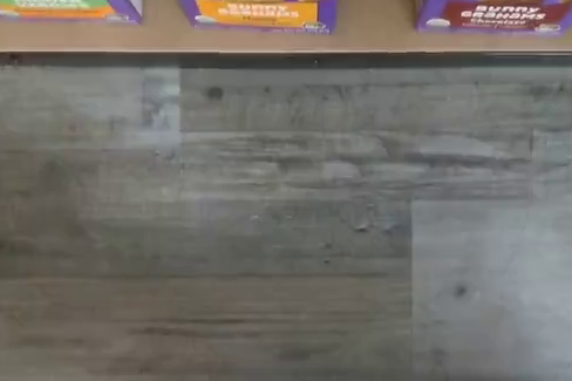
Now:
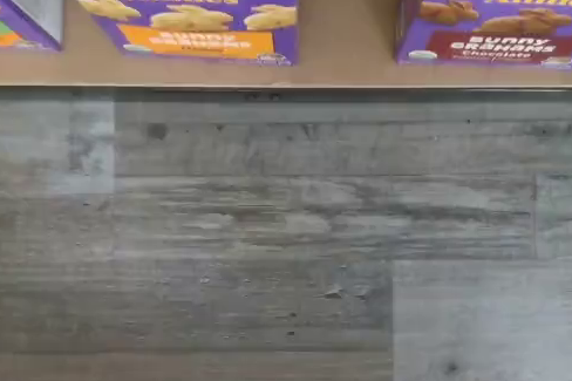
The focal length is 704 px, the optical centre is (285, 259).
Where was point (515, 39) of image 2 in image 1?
[512, 7]
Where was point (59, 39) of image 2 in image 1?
[140, 12]
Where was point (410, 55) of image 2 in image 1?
[428, 23]
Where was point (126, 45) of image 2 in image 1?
[197, 16]
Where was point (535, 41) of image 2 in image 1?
[528, 9]
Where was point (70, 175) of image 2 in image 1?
[143, 130]
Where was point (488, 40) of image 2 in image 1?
[490, 9]
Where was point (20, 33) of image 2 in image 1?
[115, 6]
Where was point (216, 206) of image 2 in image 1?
[264, 156]
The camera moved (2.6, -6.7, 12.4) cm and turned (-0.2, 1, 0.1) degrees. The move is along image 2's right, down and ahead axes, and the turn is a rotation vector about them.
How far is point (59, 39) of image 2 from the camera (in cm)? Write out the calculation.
Same point in image 1: (140, 12)
Lens distortion: small
With the camera's turn undone = (140, 12) rotated by (0.2, -1, -0.1) degrees = (127, 9)
Disparity in x = 127 - 59 = 68 px
Pixels from centre = 127 - 285 = -158 px
Depth = (focal length * move right - pixels from centre * move ahead) / disparity = (704 * 2.6 - (-158) * 12.4) / 68 = (1830.4 - (-1959.2)) / 68 = 3789.6 / 68 = 55.7 cm
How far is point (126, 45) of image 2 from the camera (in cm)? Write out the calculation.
Same point in image 1: (197, 16)
Lens distortion: small
With the camera's turn undone = (197, 16) rotated by (0.2, -1, -0.1) degrees = (184, 13)
Disparity in x = 184 - 126 = 58 px
Pixels from centre = 184 - 285 = -101 px
Depth = (focal length * move right - pixels from centre * move ahead) / disparity = (704 * 2.6 - (-101) * 12.4) / 58 = (1830.4 - (-1252.4)) / 58 = 3082.8 / 58 = 53.2 cm
